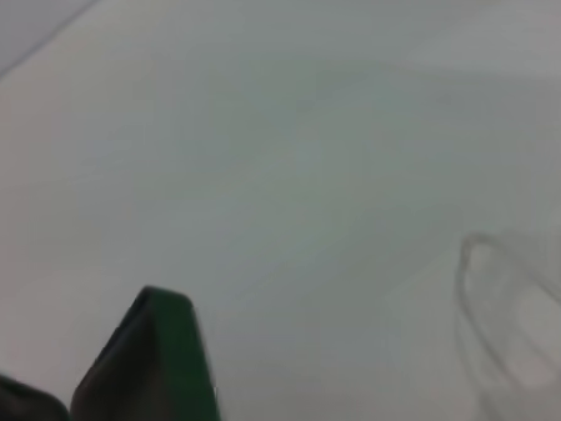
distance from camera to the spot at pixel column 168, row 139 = 43.1 centimetres
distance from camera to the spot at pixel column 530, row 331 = 31.2 centimetres
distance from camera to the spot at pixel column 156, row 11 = 56.7 centimetres
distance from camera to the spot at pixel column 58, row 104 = 46.3 centimetres
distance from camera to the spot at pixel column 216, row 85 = 47.9 centimetres
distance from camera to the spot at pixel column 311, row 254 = 35.2 centimetres
